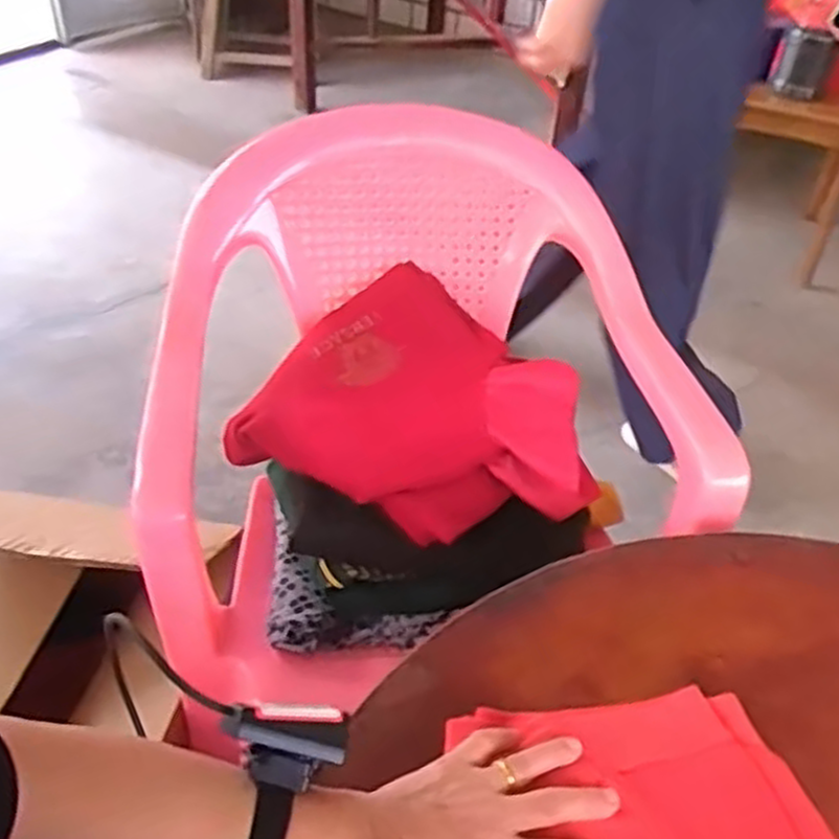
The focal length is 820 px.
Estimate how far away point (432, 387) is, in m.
0.765
